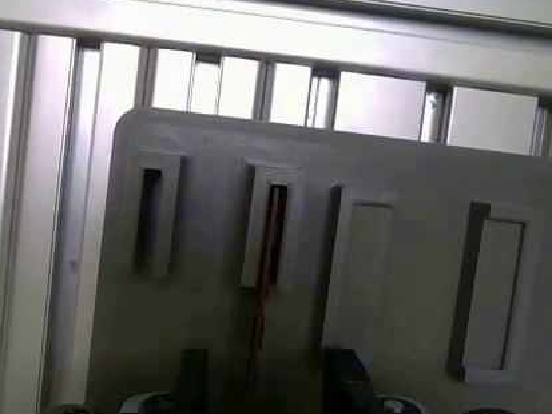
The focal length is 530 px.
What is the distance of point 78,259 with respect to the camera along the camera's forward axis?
17.4cm

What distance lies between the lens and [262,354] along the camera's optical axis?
173 millimetres

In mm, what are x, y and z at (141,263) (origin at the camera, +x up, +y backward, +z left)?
(-18, -162, 42)

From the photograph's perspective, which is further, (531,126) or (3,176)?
(531,126)

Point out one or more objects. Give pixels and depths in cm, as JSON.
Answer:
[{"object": "grey holder", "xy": [397, 186], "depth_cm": 17.5}]

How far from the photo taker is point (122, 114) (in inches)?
6.74

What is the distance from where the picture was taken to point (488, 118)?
0.614ft

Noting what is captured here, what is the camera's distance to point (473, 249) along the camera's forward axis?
17.8 cm

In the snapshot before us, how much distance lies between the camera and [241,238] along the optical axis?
0.17 metres

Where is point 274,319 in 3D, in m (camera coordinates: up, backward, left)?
(-0.037, -0.172, 0.001)

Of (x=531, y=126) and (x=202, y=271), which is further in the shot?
(x=531, y=126)

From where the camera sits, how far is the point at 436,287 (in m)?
0.18

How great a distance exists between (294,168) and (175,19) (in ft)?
0.21

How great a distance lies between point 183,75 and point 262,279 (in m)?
0.07

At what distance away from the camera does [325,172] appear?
17.1 cm

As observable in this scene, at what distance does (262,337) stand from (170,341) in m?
0.03

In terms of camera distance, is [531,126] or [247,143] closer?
[247,143]

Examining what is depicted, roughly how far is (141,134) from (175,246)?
0.121 ft
